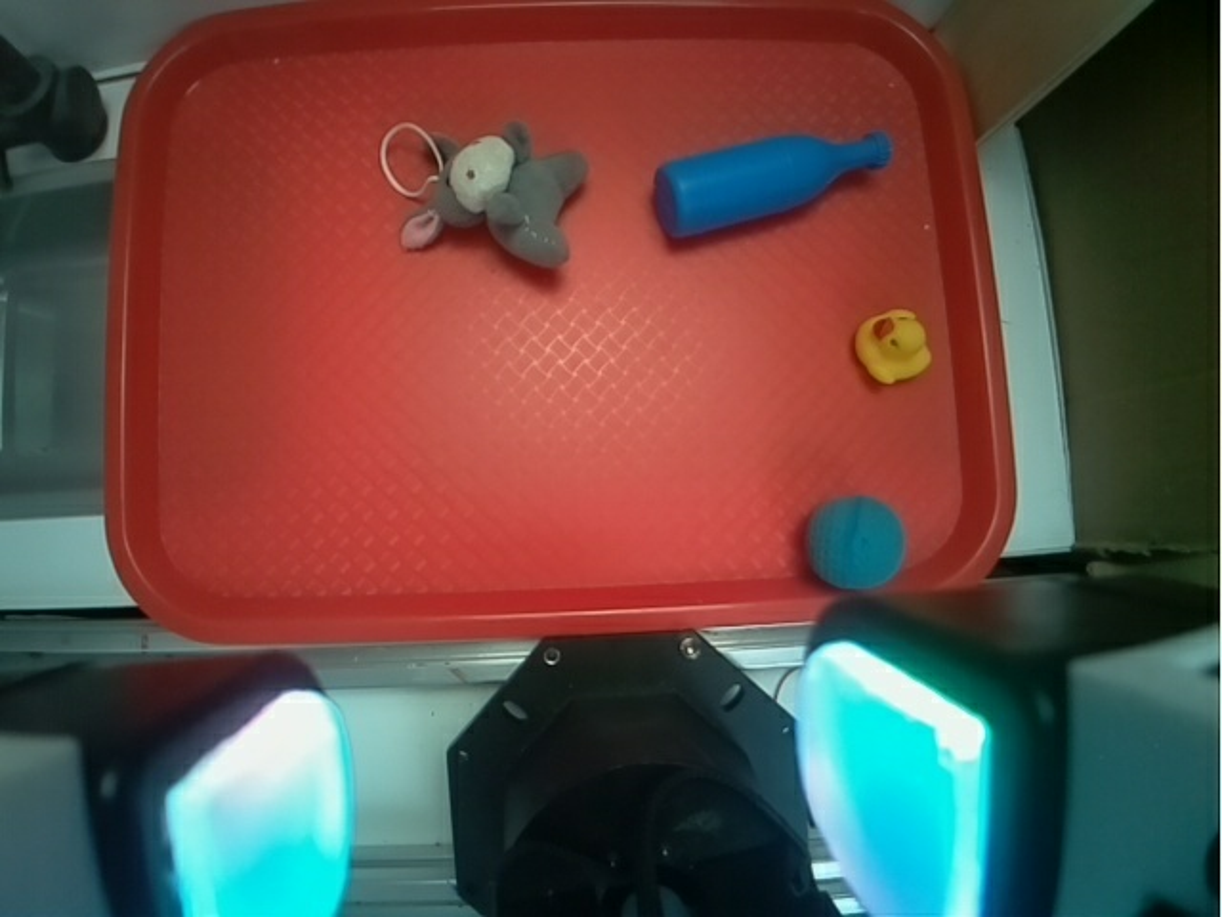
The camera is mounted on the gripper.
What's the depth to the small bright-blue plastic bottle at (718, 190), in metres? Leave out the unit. 0.267
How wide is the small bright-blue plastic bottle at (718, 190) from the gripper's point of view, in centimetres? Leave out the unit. 3.1
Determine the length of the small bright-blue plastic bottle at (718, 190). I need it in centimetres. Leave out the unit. 11.2
